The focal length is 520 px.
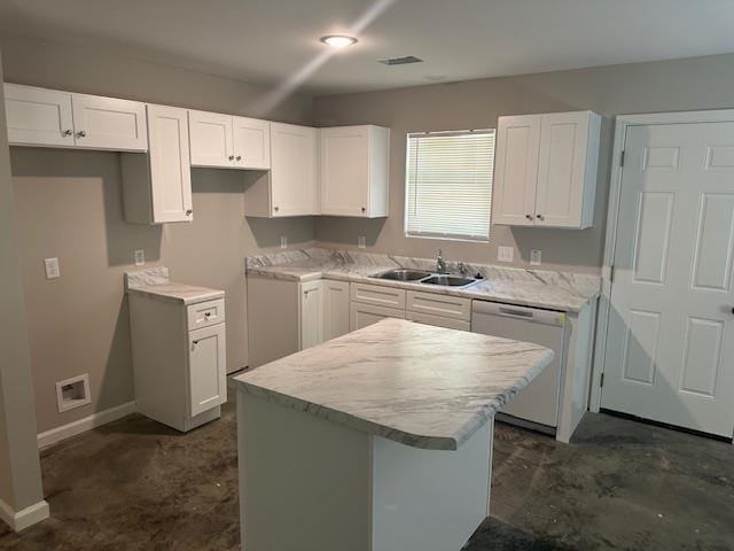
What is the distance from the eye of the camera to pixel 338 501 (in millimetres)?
1766

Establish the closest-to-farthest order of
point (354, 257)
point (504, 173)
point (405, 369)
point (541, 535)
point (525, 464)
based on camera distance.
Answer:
point (405, 369), point (541, 535), point (525, 464), point (504, 173), point (354, 257)

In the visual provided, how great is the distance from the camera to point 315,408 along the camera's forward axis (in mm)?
1719

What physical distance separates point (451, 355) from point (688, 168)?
235cm

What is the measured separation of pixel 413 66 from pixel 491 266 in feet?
5.49

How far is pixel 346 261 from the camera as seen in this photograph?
506 centimetres

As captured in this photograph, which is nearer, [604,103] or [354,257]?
[604,103]

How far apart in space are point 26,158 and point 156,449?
75.5 inches

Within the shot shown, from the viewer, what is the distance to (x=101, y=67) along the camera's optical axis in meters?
3.37

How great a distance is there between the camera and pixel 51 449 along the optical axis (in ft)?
10.8

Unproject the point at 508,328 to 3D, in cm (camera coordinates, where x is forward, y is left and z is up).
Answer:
(356, -96, -36)

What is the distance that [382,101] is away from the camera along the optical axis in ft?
15.4

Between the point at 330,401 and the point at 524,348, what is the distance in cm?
102

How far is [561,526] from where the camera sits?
264cm

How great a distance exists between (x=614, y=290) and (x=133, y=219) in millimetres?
3423

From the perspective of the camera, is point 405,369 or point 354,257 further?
point 354,257

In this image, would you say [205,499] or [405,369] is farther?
[205,499]

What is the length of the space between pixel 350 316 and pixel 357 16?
7.83ft

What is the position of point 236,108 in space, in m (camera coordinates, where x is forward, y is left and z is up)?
(4.29, 1.07, 1.37)

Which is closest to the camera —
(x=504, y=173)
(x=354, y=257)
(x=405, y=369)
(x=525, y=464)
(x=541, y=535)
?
(x=405, y=369)

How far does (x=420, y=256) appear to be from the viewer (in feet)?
15.4

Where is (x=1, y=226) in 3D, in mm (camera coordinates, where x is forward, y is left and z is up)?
(2328, 1627, 217)

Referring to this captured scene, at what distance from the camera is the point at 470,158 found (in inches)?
171
